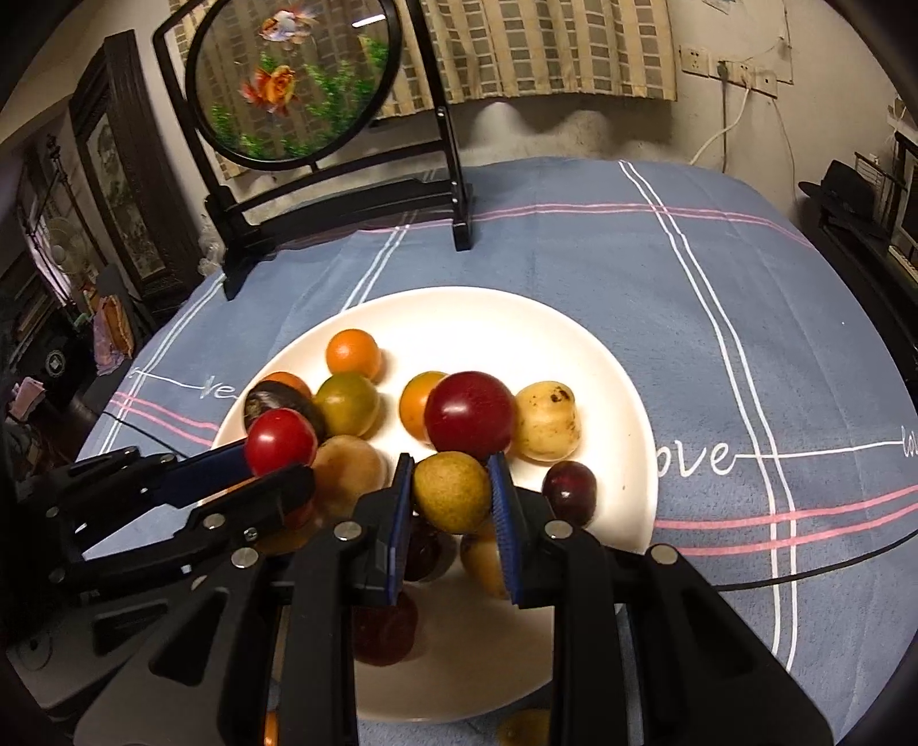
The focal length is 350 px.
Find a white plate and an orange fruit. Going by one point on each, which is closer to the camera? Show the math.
White plate: pixel (479, 653), depth ~ 11.5 cm
Orange fruit: pixel (351, 350), depth ~ 21.5 cm
Compare the depths: 11.5 < 21.5
Closer to the camera: white plate
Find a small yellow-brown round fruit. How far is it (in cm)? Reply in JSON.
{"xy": [451, 482], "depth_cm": 10.3}
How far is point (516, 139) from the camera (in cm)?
82.1
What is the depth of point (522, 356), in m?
0.21
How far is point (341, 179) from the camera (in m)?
0.98
